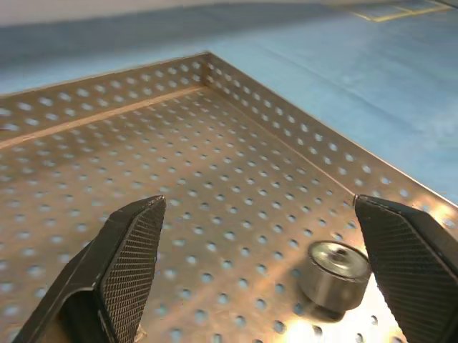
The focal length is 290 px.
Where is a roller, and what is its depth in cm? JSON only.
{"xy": [334, 273], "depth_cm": 15.0}
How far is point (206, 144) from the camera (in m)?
0.255
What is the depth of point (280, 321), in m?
0.155
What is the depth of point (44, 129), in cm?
23.7
